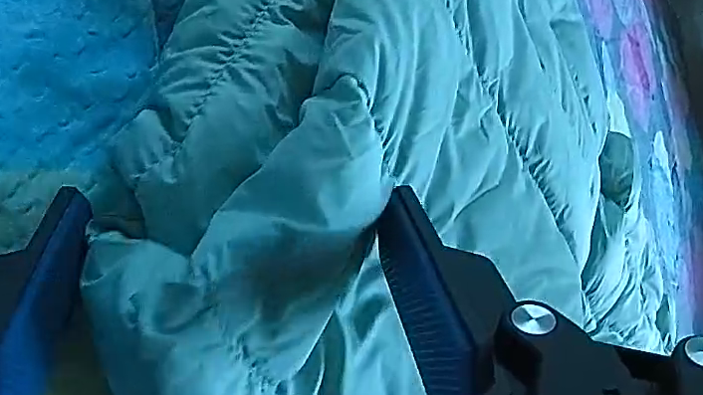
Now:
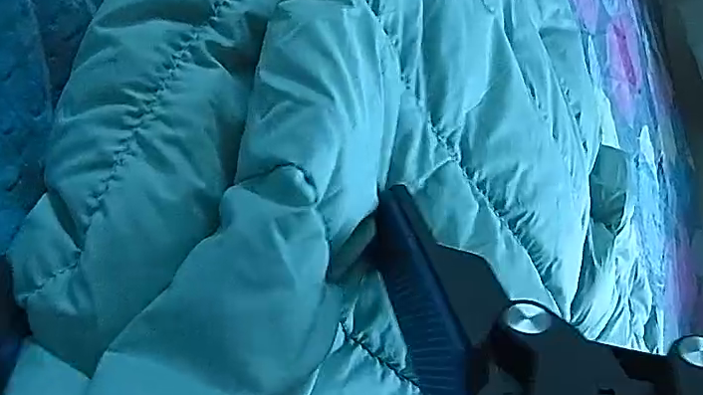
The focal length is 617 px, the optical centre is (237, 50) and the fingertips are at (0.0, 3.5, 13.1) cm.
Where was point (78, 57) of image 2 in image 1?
[181, 15]
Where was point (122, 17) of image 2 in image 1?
out of view
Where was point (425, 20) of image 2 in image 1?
out of view
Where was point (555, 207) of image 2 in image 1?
[566, 162]
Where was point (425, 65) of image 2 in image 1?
[471, 25]
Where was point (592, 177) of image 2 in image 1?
[603, 156]
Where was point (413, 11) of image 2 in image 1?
out of view
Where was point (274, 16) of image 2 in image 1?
out of view
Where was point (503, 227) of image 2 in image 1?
[525, 170]
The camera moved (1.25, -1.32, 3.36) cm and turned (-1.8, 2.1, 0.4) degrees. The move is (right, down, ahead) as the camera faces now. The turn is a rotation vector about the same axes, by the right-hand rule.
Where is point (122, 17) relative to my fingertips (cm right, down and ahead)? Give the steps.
Match in image 1: out of view, so can't triangulate
Estimated depth ≈ 11.5 cm
Right of the camera = (x − centre x) × depth / focal length = (122 − 237) × 11.5 / 617 = -2.1 cm
Down from the camera = (y − centre y) × depth / focal length = (17 − 50) × 11.5 / 617 = -0.6 cm
Offset = (right, down, depth) − fingertips = (-2.1, -0.6, 11.5) − (0.0, 3.5, 13.1) = (-2.1, -4.1, -1.6) cm
Between the fingers? no
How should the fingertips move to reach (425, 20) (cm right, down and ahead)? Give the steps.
Match in image 1: out of view, so can't triangulate
Estimated depth ≈ 14.0 cm
Right of the camera = (x − centre x) × depth / focal length = (425 − 237) × 14.0 / 617 = 4.3 cm
Down from the camera = (y − centre y) × depth / focal length = (20 − 50) × 14.0 / 617 = -0.7 cm
Offset = (right, down, depth) − fingertips = (4.3, -0.7, 14.0) − (0.0, 3.5, 13.1) = (4.3, -4.2, 0.9) cm
Between the fingers? no
